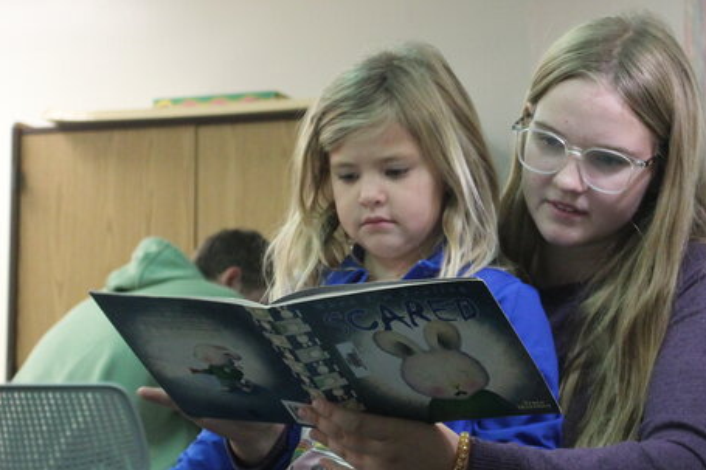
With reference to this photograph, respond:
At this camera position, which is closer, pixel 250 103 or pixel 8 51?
pixel 250 103

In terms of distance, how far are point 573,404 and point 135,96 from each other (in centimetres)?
406

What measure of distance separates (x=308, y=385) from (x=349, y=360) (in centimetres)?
8

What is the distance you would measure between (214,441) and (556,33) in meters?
3.09

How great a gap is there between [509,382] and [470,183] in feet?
1.74

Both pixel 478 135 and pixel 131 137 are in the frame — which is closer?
pixel 478 135

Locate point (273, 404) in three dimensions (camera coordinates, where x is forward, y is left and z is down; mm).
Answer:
(1291, 77, 166)

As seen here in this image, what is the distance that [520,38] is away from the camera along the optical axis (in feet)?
15.8

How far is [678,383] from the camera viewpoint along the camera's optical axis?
131cm

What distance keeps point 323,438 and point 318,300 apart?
21cm

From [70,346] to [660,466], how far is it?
2.01m

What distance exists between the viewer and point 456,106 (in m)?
1.64

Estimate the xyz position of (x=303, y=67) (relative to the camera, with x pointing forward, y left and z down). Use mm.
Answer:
(5124, 194, -659)

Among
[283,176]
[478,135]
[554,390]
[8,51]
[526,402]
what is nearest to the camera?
[526,402]

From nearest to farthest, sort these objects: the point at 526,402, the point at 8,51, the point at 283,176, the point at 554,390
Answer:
the point at 526,402 < the point at 554,390 < the point at 283,176 < the point at 8,51

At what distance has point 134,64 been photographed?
5358 millimetres

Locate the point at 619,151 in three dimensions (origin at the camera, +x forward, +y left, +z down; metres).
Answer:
(1.48, -0.31, -0.10)

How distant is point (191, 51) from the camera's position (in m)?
5.29

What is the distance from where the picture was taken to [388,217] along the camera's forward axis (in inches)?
62.4

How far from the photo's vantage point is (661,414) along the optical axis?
1294 millimetres

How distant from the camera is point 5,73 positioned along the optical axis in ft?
18.1

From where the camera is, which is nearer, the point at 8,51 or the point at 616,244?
the point at 616,244

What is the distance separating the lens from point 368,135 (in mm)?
1591
